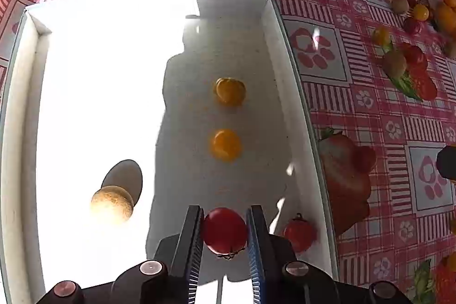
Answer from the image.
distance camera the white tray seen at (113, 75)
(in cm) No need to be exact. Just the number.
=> 20
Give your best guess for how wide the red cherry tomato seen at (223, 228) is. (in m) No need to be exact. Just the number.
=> 0.02
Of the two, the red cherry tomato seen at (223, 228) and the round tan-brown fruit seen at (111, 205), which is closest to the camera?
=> red cherry tomato
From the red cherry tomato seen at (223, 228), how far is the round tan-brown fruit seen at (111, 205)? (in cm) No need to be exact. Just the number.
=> 8
